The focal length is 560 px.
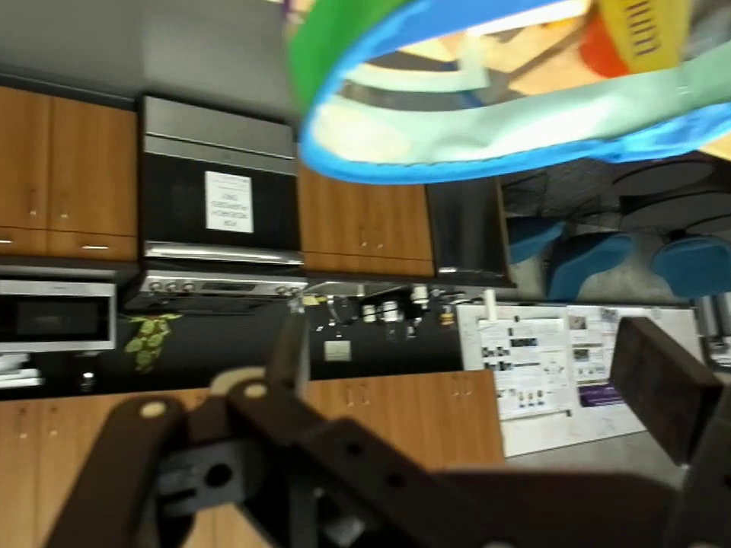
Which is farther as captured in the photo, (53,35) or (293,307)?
(293,307)

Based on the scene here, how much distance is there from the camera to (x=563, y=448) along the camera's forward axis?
3.954 m

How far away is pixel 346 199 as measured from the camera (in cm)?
294.5

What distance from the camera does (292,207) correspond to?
273.1cm

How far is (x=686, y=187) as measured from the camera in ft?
10.579

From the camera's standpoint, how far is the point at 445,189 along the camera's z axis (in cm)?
336.1

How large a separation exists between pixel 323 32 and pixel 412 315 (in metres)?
3.276

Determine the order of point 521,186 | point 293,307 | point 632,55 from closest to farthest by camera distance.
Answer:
point 632,55, point 293,307, point 521,186

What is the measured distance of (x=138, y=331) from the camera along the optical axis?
2.763 m

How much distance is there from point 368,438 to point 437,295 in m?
3.304

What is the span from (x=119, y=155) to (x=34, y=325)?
0.798m

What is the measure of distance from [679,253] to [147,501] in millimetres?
4822

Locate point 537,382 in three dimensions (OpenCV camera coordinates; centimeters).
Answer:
(120.8, 76.5, 394.7)

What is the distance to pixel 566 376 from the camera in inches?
162.37

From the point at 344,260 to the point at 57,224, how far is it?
1295 mm

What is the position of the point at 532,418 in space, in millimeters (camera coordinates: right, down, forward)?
(1150, 994, 3859)

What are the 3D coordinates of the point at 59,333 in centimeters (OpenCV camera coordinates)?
(-124.7, 24.4, 226.6)

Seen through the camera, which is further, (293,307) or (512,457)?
(512,457)

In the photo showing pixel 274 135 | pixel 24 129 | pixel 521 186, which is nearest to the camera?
pixel 24 129

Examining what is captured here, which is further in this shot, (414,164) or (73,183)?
(73,183)

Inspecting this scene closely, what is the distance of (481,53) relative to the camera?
37.3cm

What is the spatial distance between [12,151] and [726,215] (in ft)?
12.652

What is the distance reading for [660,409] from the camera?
0.136 metres
